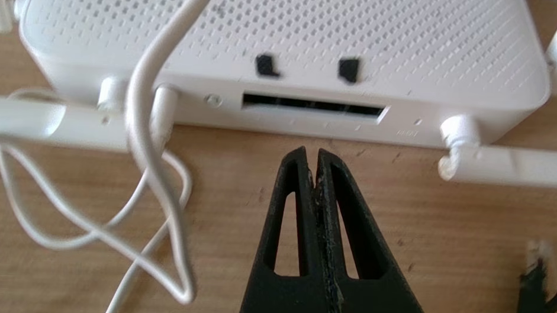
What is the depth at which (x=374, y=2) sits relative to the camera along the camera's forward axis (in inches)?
6.58

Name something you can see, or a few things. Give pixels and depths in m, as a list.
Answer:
- router (285, 31): 0.155 m

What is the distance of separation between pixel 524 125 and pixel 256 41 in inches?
6.19

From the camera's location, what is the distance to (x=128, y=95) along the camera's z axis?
141 millimetres

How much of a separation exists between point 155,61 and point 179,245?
0.07m

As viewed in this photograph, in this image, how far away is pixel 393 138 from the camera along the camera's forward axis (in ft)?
0.57

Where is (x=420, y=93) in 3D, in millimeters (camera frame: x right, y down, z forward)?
(54, -24, 149)

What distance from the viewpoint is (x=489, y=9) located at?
0.17m

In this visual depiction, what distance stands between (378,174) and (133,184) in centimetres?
10.7

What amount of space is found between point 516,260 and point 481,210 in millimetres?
26

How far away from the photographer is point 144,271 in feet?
0.47

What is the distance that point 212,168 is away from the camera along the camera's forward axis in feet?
0.55

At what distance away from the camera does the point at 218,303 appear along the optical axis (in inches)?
5.59

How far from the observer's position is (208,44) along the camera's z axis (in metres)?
0.15

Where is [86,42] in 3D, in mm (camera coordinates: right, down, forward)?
(-69, -41, 141)
